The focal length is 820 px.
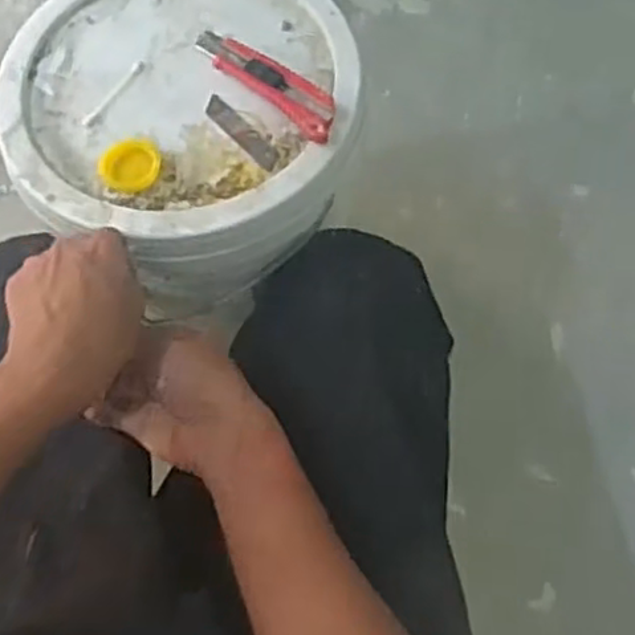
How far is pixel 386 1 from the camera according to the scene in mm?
1120

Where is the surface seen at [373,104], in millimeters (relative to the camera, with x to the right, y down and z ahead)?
(75, -287, 1055)

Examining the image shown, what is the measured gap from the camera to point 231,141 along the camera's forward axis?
24.84 inches

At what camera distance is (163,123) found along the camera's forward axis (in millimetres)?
638

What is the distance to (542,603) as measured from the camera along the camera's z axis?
2.772 ft

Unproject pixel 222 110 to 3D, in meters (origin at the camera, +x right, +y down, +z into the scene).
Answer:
(-0.075, -0.167, 0.642)

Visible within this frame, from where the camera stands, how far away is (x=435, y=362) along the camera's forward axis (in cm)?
67.1

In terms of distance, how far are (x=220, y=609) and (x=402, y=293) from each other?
10.60 inches

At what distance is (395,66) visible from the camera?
1081mm

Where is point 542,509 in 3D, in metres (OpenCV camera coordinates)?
(0.233, 0.188, 0.869)

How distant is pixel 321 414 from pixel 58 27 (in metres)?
0.385

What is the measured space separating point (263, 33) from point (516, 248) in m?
0.438

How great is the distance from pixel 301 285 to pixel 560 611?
430 millimetres

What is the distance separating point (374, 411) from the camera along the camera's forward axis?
599 mm

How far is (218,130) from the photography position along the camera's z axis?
0.634 meters

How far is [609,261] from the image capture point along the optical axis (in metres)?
0.934
